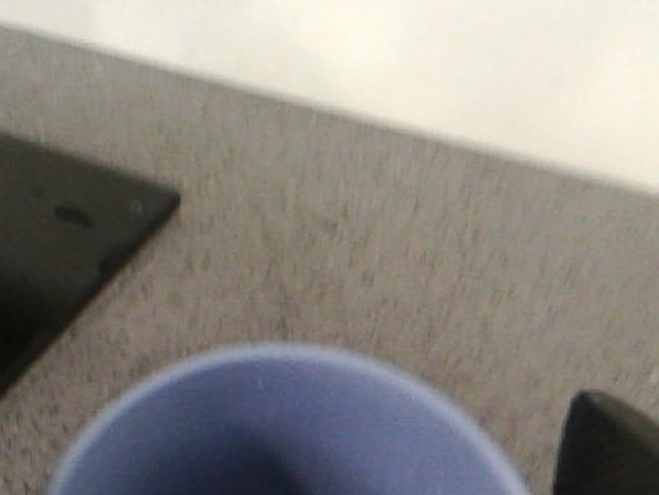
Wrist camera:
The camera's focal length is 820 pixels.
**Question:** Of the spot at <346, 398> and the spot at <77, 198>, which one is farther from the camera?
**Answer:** spot at <77, 198>

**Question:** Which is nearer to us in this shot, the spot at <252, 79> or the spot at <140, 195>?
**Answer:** spot at <140, 195>

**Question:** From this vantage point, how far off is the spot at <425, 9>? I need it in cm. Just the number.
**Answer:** 38.9

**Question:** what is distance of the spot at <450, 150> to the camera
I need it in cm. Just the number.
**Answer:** 40.6

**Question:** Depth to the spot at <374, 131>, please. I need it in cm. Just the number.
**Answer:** 41.5

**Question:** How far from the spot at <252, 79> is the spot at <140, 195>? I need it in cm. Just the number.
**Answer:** 11.8

